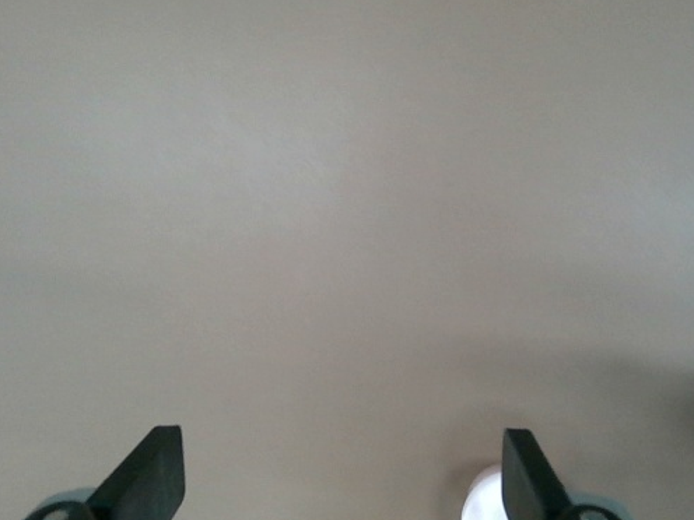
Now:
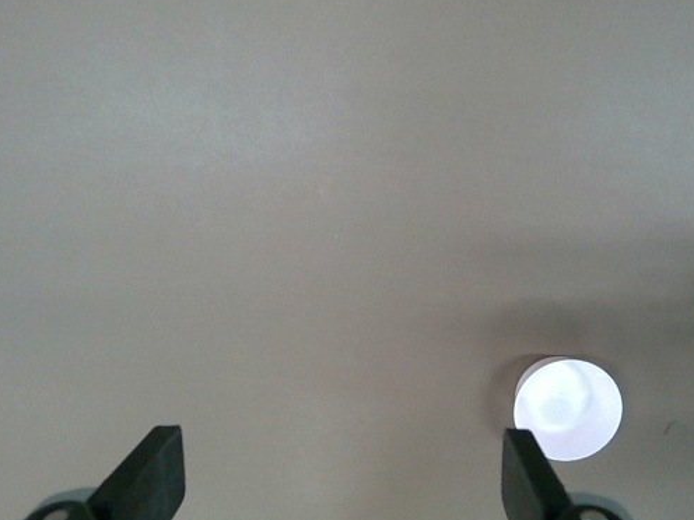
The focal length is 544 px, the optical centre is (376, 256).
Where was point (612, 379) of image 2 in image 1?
hidden
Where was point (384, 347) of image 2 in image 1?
[343, 434]
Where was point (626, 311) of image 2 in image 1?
[585, 428]
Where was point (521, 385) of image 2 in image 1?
[473, 487]
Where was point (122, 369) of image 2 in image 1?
[86, 423]
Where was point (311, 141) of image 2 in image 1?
[295, 228]
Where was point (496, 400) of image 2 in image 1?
[448, 501]
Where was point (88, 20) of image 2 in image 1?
[102, 92]
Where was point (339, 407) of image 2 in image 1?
[292, 488]
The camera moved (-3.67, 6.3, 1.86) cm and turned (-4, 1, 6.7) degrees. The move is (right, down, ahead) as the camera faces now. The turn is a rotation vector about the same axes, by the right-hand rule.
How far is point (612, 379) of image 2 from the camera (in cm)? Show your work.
Match in image 1: hidden, so can't triangulate
Depth ≈ 60.9 cm
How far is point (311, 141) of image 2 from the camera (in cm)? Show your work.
Match in image 1: (295, 228)
Lens distortion: small
Without the rotation = (295, 228) rotated by (4, -1, -6.7) degrees = (280, 200)
Parallax in y = 200 − 141 = 59 px
Pixels from centre = 200 − 256 = -56 px
Depth = (focal length × move down − pixels from centre × move ahead) / parallax = (544 × 6.3 − (-56) × 1.86) / 59 = (3427.2 − (-104.16)) / 59 = 3531.36 / 59 = 59.9 cm
